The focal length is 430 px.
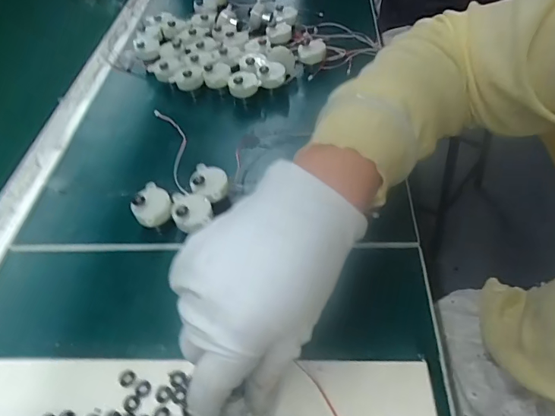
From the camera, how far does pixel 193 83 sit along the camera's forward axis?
48.6cm

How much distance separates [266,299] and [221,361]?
0.040 metres

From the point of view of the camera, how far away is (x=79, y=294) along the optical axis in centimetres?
33.9

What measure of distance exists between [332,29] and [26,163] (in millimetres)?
407

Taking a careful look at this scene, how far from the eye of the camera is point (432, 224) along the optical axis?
1140mm

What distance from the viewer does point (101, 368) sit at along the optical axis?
29.5cm

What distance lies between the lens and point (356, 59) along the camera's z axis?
511 mm

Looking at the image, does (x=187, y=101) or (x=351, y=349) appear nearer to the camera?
(x=351, y=349)

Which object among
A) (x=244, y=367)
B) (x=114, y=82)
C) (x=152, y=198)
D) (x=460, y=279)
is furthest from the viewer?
(x=460, y=279)

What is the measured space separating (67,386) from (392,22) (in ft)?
2.780

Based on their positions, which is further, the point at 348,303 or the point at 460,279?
the point at 460,279

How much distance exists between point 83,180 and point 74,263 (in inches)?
3.85

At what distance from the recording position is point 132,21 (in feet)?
2.105

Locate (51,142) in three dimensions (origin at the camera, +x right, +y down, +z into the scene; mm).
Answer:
(-244, -71, 464)

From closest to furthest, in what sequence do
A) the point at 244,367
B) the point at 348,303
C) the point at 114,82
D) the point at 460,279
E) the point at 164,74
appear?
1. the point at 244,367
2. the point at 348,303
3. the point at 164,74
4. the point at 114,82
5. the point at 460,279

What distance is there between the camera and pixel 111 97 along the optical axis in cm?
52.6

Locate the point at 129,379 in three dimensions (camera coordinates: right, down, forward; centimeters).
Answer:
(-9.9, 11.5, 28.9)

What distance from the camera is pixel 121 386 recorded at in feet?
0.935

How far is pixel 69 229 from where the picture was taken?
1.255 feet

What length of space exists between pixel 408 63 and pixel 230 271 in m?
0.192

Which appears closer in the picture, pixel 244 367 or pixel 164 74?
pixel 244 367

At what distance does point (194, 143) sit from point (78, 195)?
12.2cm

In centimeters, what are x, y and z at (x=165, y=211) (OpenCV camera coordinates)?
(-9.3, 0.3, 35.9)
